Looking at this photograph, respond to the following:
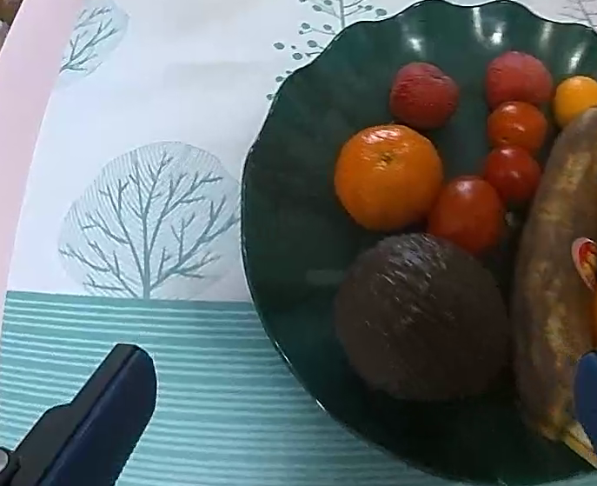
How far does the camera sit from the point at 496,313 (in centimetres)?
17.9

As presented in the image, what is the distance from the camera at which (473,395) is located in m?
0.199

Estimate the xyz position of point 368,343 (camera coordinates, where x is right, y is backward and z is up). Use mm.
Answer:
(23, -174, -34)

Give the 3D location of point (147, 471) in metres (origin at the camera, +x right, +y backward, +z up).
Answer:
(-0.068, -0.213, -0.100)

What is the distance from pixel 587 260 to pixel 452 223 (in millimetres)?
58

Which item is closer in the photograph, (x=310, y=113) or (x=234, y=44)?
(x=310, y=113)

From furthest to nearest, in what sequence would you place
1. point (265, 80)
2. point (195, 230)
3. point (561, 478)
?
point (265, 80) > point (195, 230) > point (561, 478)

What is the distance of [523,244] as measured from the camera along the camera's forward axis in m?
0.207

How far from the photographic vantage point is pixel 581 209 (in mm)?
196

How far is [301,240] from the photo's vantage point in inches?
8.97

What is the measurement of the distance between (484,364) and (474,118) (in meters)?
0.134

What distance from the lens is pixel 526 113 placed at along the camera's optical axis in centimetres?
22.8

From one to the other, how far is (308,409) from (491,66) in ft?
0.607

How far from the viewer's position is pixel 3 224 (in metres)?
0.260

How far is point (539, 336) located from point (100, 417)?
0.157 m

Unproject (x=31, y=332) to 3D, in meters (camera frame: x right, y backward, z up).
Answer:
(-0.132, -0.238, -0.045)

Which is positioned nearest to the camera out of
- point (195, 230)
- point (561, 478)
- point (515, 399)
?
point (561, 478)

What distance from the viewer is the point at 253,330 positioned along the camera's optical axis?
23.3 cm

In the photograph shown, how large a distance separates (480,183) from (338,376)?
99 millimetres

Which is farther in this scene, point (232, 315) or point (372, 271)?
point (232, 315)

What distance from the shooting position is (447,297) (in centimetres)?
17.1

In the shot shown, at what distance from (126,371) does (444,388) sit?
113 millimetres

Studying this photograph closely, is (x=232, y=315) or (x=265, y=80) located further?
(x=265, y=80)
